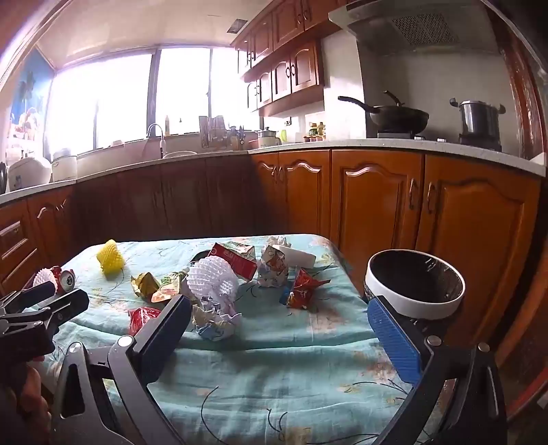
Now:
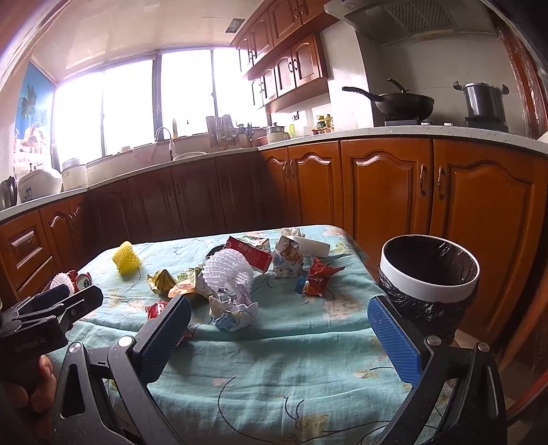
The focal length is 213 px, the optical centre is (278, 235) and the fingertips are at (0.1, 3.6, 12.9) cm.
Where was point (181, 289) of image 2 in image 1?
[164, 294]
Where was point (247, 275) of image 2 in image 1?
[232, 283]
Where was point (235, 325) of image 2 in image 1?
[219, 335]
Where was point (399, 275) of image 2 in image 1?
[384, 290]
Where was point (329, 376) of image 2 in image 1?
[313, 389]
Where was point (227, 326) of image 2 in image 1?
[211, 335]
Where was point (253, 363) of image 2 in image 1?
[236, 374]
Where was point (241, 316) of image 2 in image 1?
[225, 327]
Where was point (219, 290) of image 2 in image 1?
[202, 299]
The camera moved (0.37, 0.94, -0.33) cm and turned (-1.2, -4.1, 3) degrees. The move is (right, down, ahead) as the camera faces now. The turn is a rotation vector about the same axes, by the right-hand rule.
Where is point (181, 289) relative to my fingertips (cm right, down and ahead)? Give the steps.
In image 1: (164, 294)
Lens distortion: too large to triangulate
Depth by eye ≈ 31.4 cm
Right of the camera ≈ -15.9 cm
Down from the camera ≈ 8.7 cm
Offset = (right, down, depth) - fingertips = (-15.9, 8.7, 31.4) - (0.1, 3.6, 12.9) = (-16.0, 5.1, 18.5) cm
If I closed now, would that point be between the fingertips? no
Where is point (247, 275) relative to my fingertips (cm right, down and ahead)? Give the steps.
In image 1: (232, 283)
Lens distortion: small
Corrected for the turn = (232, 283) rotated by (1.2, 4.1, -3) degrees = (250, 280)
Parallax in y = 280 - 275 = 5 px, too small to triangulate
Depth by eye ≈ 30.6 cm
Right of the camera = (x - centre x) · depth / focal length = (247 - 278) · 30.6 / 213 = -4.5 cm
Down from the camera = (y - centre y) · depth / focal length = (275 - 235) · 30.6 / 213 = 5.7 cm
Offset = (right, down, depth) - fingertips = (-4.5, 5.7, 30.6) - (0.1, 3.6, 12.9) = (-4.6, 2.1, 17.7) cm
If I closed now, would that point be between the fingertips? no
